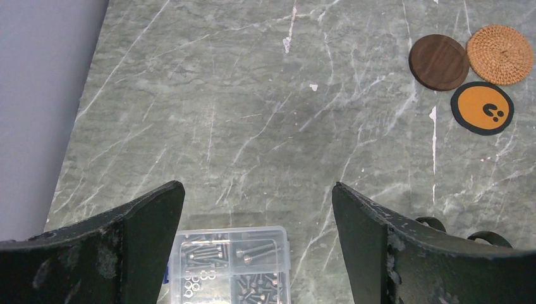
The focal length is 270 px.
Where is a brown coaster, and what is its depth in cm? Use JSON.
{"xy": [438, 55], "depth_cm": 40.4}
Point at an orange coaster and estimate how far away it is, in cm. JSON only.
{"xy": [481, 102], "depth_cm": 39.6}
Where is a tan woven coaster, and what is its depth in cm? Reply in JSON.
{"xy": [499, 50], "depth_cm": 41.1}
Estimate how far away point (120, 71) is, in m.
0.390
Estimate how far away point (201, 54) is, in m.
0.399
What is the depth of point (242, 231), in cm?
32.8
